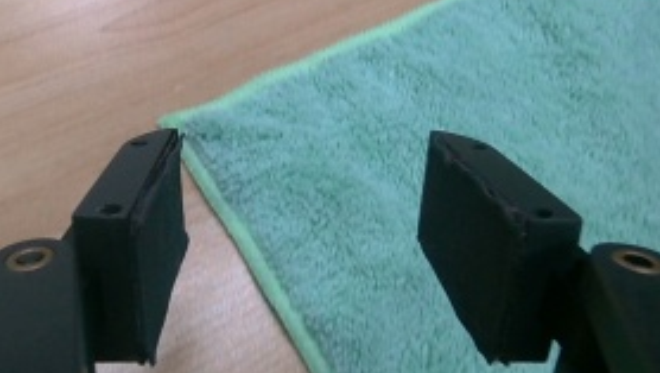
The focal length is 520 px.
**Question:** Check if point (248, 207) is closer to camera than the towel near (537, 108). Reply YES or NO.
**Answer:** YES

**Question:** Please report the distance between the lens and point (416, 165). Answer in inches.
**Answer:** approximately 6.9 in

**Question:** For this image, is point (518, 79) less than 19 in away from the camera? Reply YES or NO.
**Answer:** YES

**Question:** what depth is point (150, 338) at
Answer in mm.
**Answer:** approximately 80 mm

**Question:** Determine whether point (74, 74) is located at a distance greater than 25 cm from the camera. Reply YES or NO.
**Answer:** NO

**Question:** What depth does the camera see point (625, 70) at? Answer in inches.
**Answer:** approximately 8.7 in

